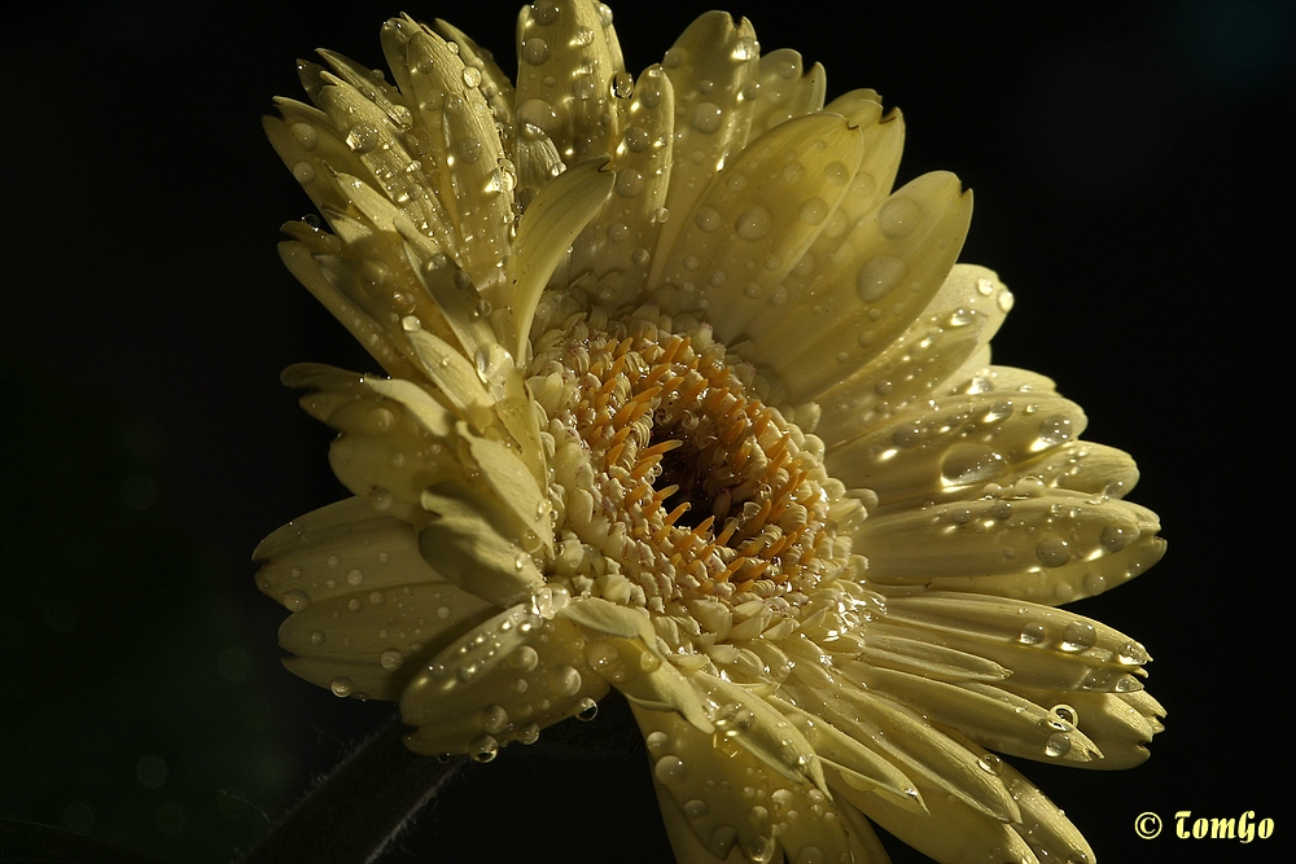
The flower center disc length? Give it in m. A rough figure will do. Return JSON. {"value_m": 0.03}
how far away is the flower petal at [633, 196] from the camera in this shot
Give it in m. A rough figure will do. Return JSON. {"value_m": 0.12}
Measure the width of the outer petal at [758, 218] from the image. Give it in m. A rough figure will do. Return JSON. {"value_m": 0.01}
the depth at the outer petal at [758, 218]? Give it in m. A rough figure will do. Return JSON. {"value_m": 0.12}
